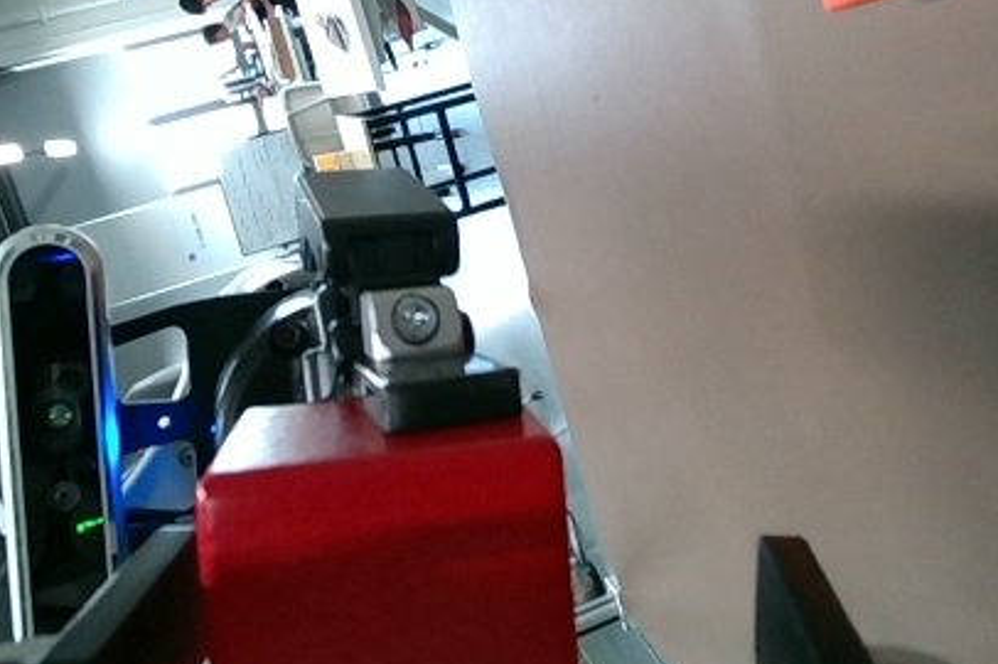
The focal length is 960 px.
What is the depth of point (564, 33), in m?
0.928
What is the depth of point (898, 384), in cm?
56.2
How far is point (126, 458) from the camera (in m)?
0.271
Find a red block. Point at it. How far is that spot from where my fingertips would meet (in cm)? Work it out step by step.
Where the fingertips would meet: pixel (491, 559), depth ≈ 16.4 cm
Red block: pixel (387, 571), depth ≈ 14.3 cm
Ahead = object depth − fingertip depth = 14.3 − 16.4 = -2.1 cm
Right of the fingertips ≈ -1.4 cm
Down from the fingertips ≈ -0.6 cm
Total distance = √(ahead² + right² + down²) = √((-2.1)² + (-1.4)² + (-0.6)²) = 2.6 cm
